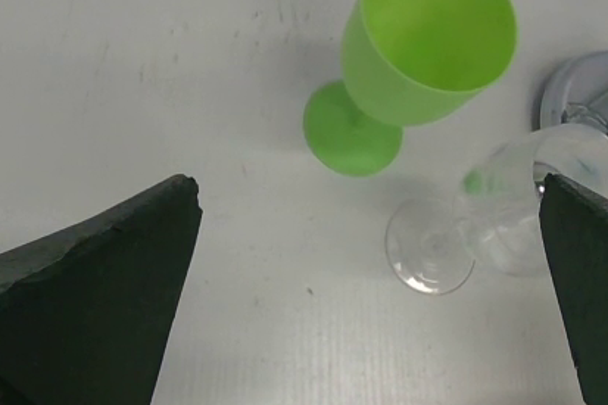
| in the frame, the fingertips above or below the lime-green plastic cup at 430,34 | below |
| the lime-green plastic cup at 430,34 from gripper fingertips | 209 millimetres |
